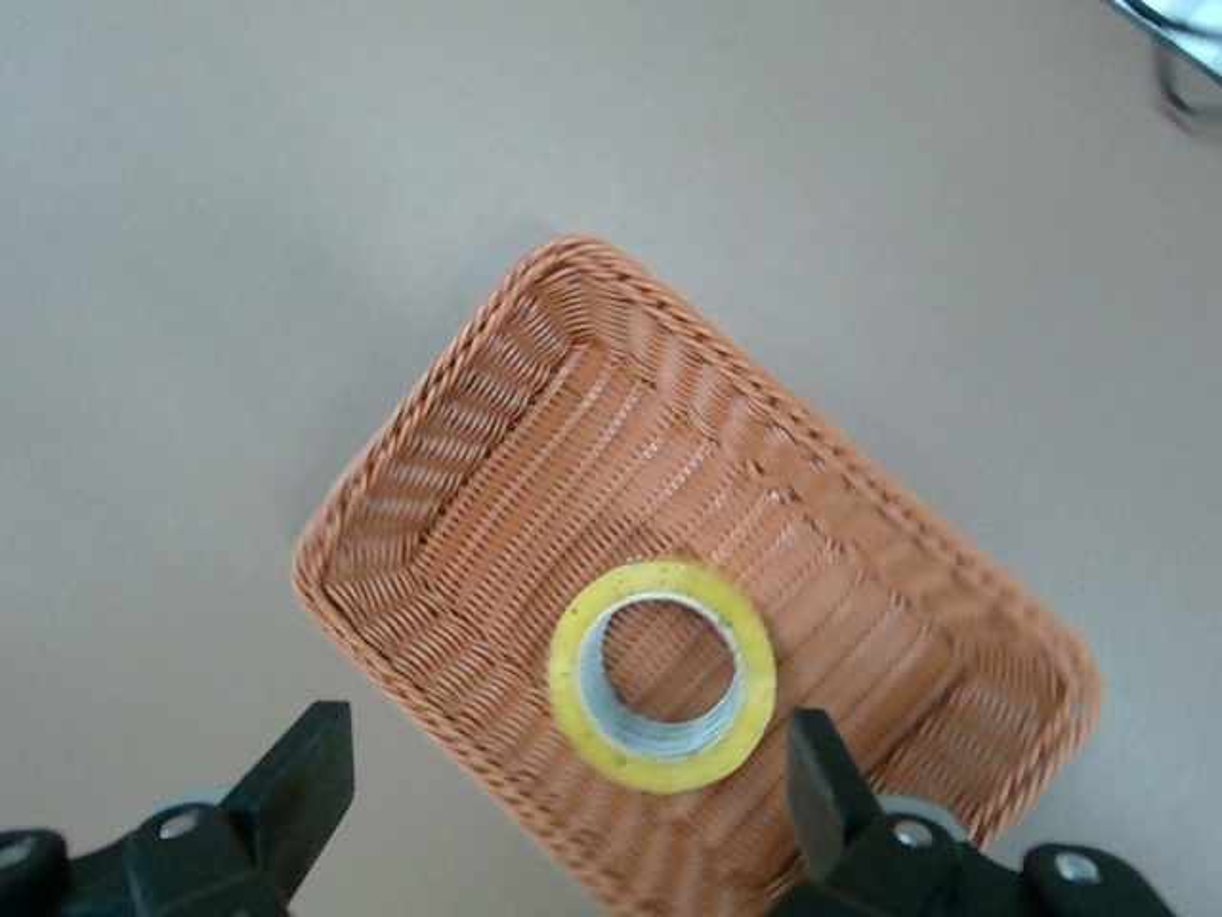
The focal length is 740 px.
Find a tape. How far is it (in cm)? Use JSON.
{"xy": [655, 755], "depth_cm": 36.5}
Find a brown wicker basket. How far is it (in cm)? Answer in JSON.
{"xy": [592, 430], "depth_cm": 41.7}
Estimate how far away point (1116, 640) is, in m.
0.39
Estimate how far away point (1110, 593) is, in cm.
38.5
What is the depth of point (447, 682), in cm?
39.1
